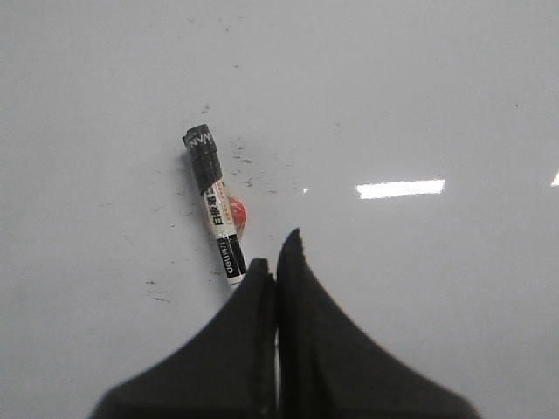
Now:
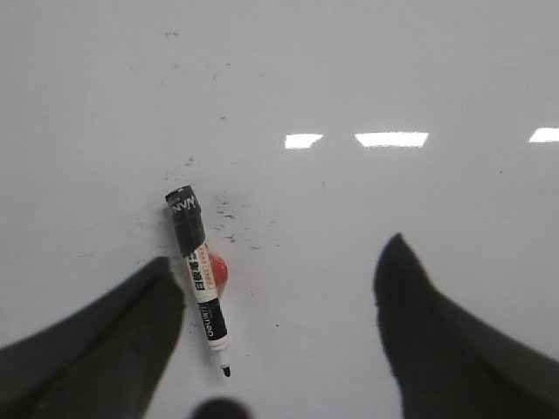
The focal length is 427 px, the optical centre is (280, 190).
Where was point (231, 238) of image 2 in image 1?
[248, 183]
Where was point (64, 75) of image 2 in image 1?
[87, 34]
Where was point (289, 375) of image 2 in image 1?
hidden
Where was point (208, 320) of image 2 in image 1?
[227, 256]
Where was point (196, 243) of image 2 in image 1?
[213, 178]
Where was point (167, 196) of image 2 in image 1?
[184, 137]
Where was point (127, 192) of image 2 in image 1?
[145, 140]
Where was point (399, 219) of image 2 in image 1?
[417, 157]
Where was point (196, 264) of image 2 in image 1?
[213, 198]
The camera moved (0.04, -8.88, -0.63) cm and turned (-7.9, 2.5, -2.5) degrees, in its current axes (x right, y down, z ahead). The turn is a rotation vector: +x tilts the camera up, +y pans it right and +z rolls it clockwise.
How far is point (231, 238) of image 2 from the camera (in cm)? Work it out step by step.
Match in image 1: (248, 183)
Lens distortion: small
With the camera's turn undone = (248, 183) rotated by (7.9, -2.5, 2.5) degrees = (230, 122)
Parallax in y = 122 - 238 = -116 px
Pixels from centre = 122 - 190 = -68 px
Depth = (focal length * move down - pixels from centre * move ahead) / parallax = (427 * (-8.88) - (-68) * (-0.63)) / (-116) = (-3791.76 - 42.84) / (-116) = -3834.6 / (-116) = 33.1 cm
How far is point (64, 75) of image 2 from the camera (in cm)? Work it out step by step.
Match in image 1: (87, 34)
Lens distortion: small
With the camera's turn undone = (87, 34) rotated by (7.9, -2.5, 2.5) degrees = (59, -51)
Parallax in y = -51 - 75 = -126 px
Pixels from centre = -51 - 190 = -241 px
Depth = (focal length * move down - pixels from centre * move ahead) / parallax = (427 * (-8.88) - (-241) * (-0.63)) / (-126) = (-3791.76 - 151.83) / (-126) = -3943.59 / (-126) = 31.3 cm
